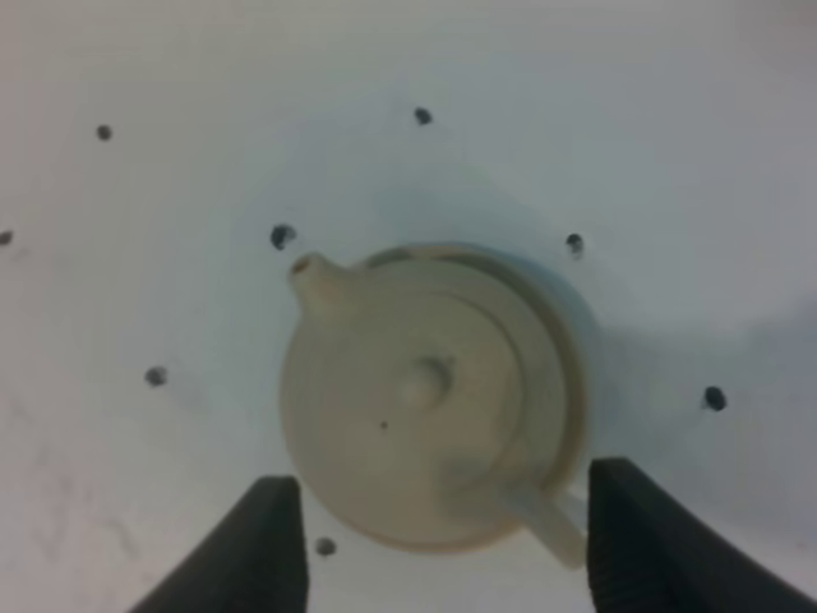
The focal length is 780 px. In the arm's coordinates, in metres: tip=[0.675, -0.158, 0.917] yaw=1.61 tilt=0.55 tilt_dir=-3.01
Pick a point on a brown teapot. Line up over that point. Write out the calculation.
Brown teapot: pixel (421, 397)
Where the gripper would land: (427, 468)
Gap right in the image ~ -0.001 m
Gap up in the image ~ 0.019 m
Image right, in the arm's axes = (cos(yaw), sin(yaw)) = (cos(1.61), sin(1.61)) = (-0.039, 0.999)
Image up, in the arm's axes = (-sin(yaw), cos(yaw)) = (-0.999, -0.039)
Move = gap right * image right + gap up * image up = -0.001 * (-0.039, 0.999) + 0.019 * (-0.999, -0.039) = (-0.019, -0.002) m
Goal = tip + move = (0.675, -0.158) + (-0.019, -0.002) = (0.656, -0.160) m
Length of the move = sqrt((-0.019)**2 + (-0.002)**2) = 0.019 m
Lined up to begin with (within 0.02 m)? 0.019 < 0.02, so yes
